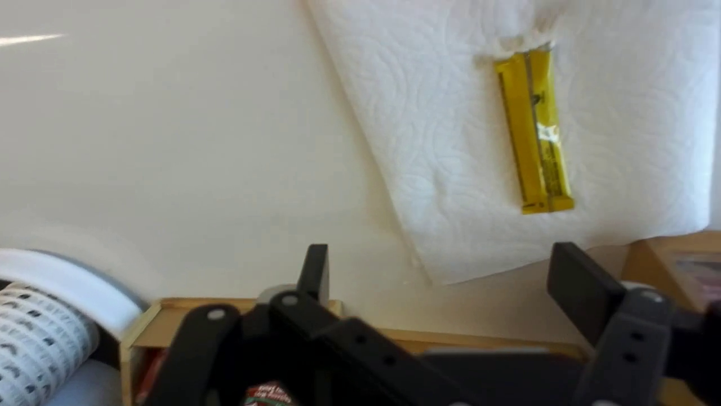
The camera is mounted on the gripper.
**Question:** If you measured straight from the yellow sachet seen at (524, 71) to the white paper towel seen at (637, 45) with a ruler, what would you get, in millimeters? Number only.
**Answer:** 52

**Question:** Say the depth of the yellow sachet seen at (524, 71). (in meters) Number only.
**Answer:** 0.216

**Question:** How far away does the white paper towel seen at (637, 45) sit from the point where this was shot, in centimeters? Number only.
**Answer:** 20.1

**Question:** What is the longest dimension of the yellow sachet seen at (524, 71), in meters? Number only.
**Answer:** 0.093

